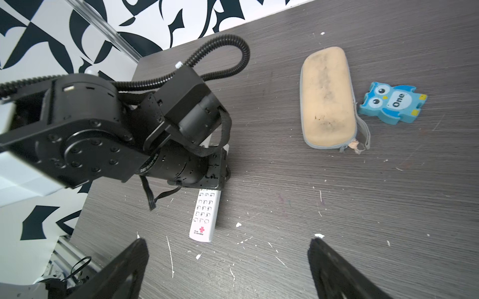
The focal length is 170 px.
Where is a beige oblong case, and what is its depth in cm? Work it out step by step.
Pixel: (327, 98)
Opposite edges: (311, 54), (342, 152)
Size in the image = √((342 − 311)² + (152 − 54)²) = 103 px
Real size ≈ 18.0 cm
Distance from the camera = focal length × real size ÷ size in the image = 170 × 18.0 ÷ 103 = 29.7 cm
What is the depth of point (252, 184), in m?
0.335
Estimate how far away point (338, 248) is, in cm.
24.5
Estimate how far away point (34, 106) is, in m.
0.125
